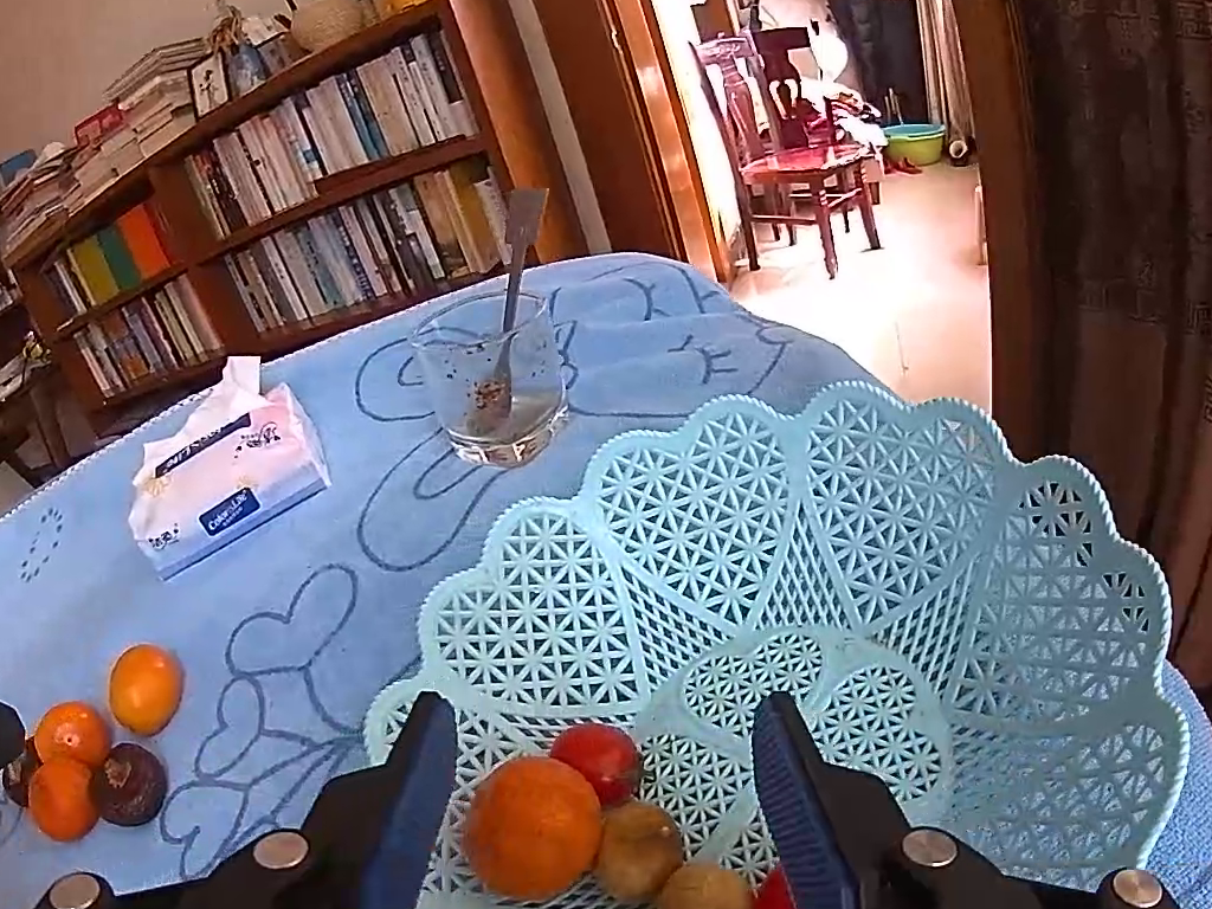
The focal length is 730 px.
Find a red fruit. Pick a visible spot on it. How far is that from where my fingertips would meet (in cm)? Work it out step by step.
Where the fingertips would meet: pixel (603, 728), depth ≈ 12.9 cm
Red fruit: pixel (603, 754), depth ≈ 20.1 cm
Forward = object depth - fingertip depth = 20.1 - 12.9 = 7.2 cm
Right of the fingertips ≈ 0.0 cm
Down from the fingertips ≈ 2.8 cm
Total distance = √(forward² + right² + down²) = √(7.2² + 0.0² + 2.8²) = 7.7 cm
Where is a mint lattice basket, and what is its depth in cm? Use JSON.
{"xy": [964, 631], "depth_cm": 19.3}
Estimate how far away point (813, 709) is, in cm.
20.7
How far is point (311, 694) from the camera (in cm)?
28.5
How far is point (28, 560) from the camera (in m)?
0.473
